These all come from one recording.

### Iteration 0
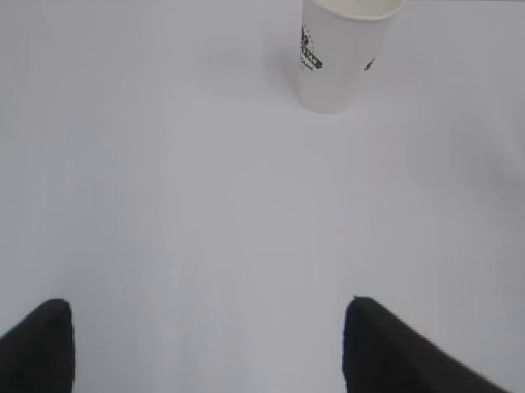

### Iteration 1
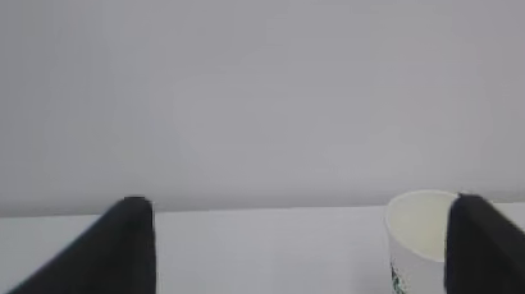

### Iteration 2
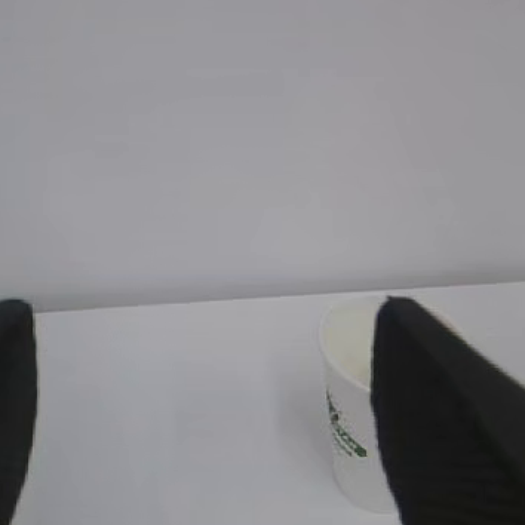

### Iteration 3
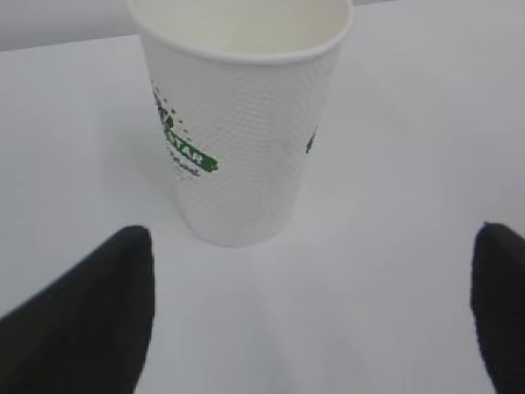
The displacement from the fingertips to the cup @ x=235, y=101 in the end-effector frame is 27 mm left, 5 mm up and 90 mm forward.
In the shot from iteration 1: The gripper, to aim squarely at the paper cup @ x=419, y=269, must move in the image down.
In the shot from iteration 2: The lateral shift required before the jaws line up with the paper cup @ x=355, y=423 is 90 mm right.
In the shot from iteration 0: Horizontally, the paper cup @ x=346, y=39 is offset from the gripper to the right.
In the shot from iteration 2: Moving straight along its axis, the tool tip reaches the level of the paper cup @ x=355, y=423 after 236 mm.
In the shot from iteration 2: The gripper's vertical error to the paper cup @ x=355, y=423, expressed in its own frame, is 217 mm down.
